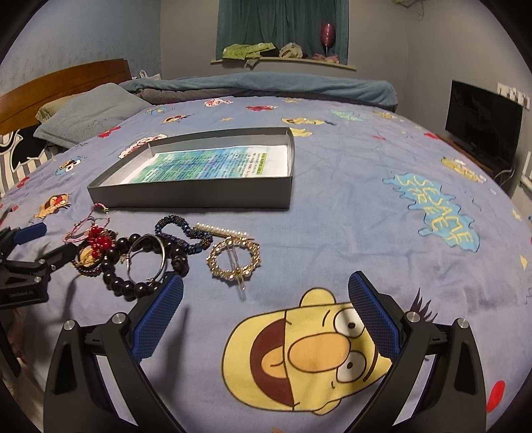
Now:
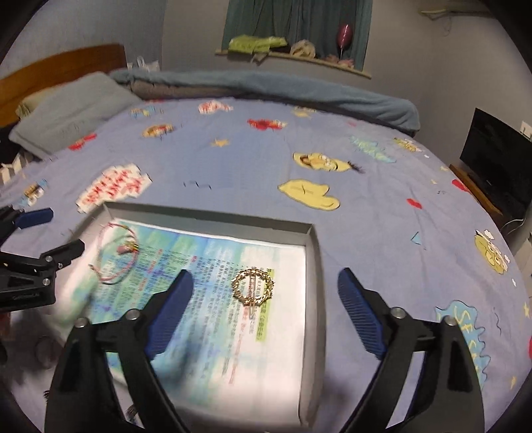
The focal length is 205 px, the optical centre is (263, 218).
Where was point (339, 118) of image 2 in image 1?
[323, 102]
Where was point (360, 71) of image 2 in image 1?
[345, 65]
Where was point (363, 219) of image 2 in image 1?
[330, 139]
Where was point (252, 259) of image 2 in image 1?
[253, 150]
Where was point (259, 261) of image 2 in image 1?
[257, 151]
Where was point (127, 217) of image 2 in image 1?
[164, 151]
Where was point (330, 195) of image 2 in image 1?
[306, 131]
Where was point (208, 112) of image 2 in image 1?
[213, 105]
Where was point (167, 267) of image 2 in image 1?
[198, 161]
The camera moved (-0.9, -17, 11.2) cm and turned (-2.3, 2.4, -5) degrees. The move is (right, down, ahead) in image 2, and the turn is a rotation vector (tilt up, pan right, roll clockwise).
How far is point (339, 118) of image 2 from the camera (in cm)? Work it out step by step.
Same point in image 1: (323, 102)
Lens distortion: too large to triangulate
Estimated depth: about 77.8 cm
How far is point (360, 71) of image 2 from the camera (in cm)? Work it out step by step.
Same point in image 1: (345, 65)
Lens distortion: too large to triangulate
Estimated depth: about 151.1 cm
